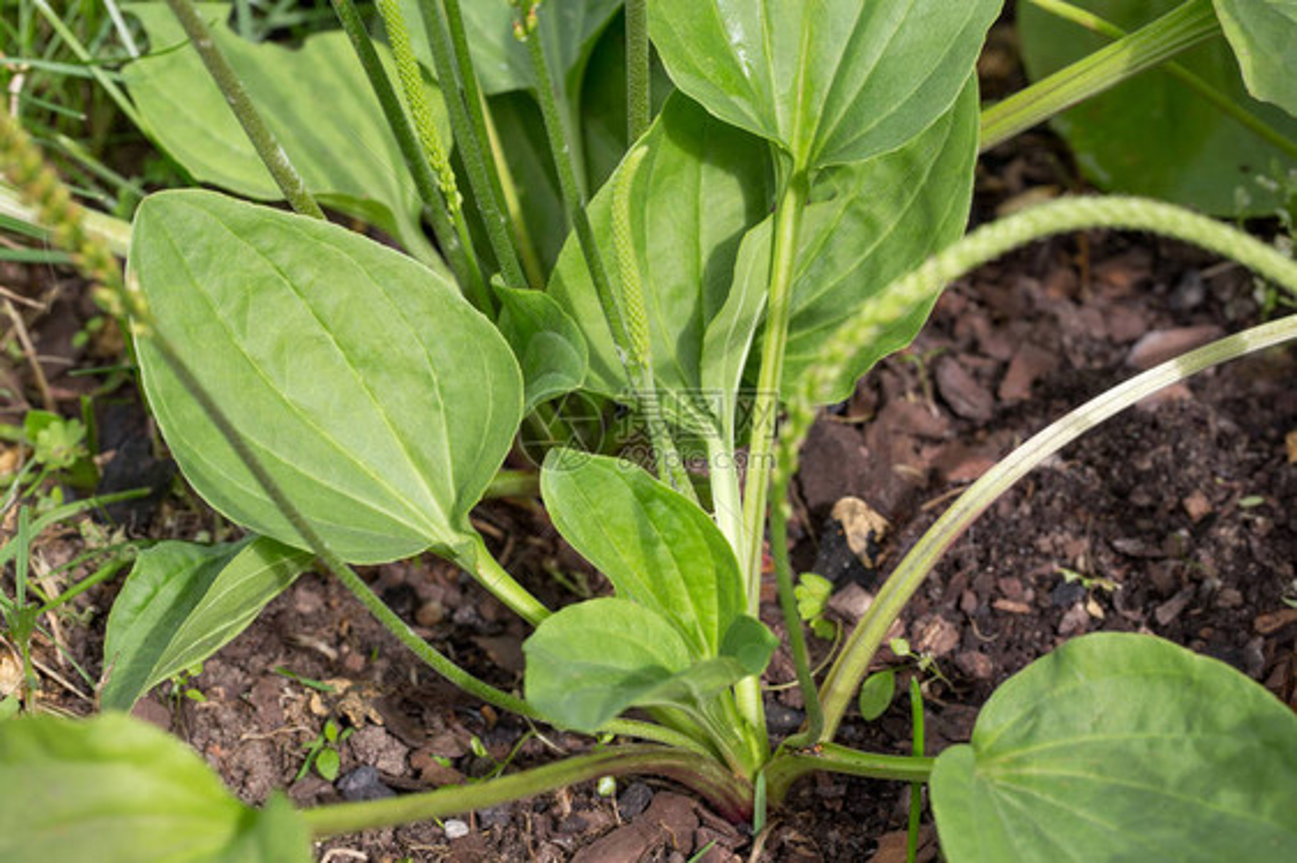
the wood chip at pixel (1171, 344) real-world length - 0.03 metres
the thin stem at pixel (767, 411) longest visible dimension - 0.13 metres
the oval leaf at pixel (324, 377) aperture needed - 0.07 metres
